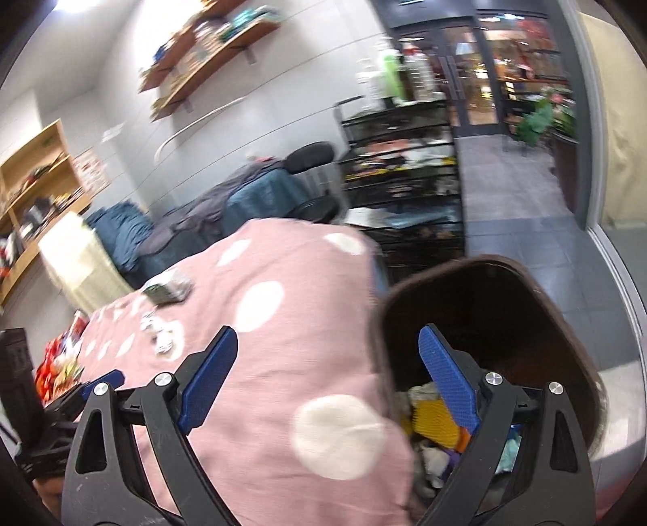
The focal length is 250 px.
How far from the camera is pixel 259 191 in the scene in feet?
3.613

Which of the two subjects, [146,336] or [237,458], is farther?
[146,336]

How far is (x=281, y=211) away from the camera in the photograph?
121.4 cm

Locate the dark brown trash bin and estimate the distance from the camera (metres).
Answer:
[526, 308], 0.229 metres

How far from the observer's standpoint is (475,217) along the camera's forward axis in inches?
61.01

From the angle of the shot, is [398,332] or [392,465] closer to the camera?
[392,465]

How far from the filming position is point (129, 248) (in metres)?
1.519

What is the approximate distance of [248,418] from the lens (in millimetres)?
157

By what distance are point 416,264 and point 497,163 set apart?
235.1 centimetres

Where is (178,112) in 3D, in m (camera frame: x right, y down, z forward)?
(-1.161, -1.154, 1.408)

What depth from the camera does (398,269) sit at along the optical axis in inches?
33.96

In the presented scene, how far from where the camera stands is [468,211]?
163.3 cm

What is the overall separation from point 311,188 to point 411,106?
87.4 cm

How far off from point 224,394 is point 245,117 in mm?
1567

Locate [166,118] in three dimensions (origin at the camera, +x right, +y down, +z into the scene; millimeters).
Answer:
(-1331, -1180, 1477)

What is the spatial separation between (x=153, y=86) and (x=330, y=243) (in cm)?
210.2

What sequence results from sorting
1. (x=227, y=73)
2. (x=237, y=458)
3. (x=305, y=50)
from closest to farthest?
(x=237, y=458) → (x=305, y=50) → (x=227, y=73)

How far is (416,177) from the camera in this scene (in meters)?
0.598
